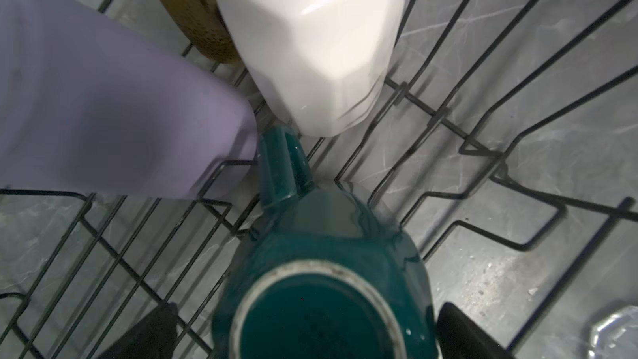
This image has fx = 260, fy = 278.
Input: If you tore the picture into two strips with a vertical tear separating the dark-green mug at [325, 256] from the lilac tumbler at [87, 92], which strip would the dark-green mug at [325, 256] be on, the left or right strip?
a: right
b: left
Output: a
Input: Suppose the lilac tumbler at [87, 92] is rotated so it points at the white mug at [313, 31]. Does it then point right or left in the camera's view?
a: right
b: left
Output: a
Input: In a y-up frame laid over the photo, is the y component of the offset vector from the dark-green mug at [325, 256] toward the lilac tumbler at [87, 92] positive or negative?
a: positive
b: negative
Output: a
